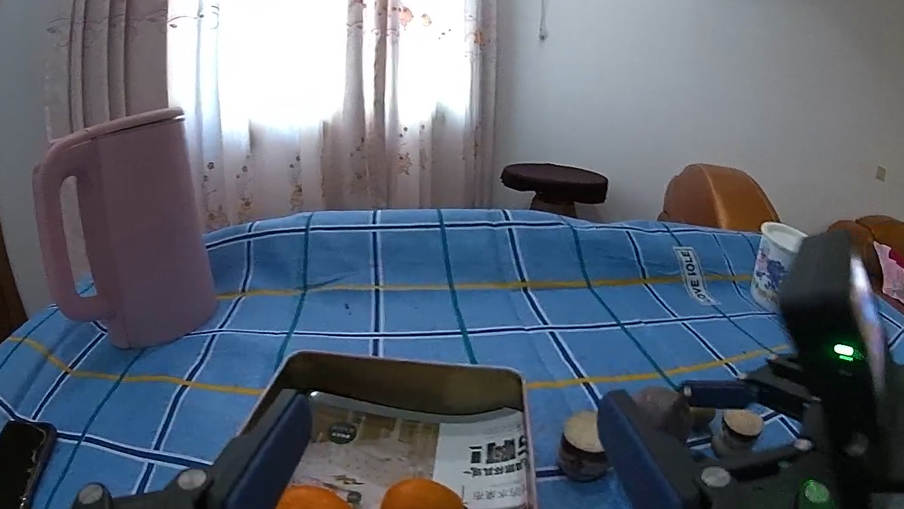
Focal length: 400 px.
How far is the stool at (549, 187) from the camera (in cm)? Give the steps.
True size ≈ 58.9 cm
Edges: (500, 178), (606, 198)
Apparent size = √((606 - 500)² + (198 - 178)²) = 108 px
Distance = focal length × true size / apparent size = 400 × 58.9 / 108 = 218.1 cm
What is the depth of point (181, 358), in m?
0.29
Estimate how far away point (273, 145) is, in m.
1.10
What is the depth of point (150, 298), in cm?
29.5
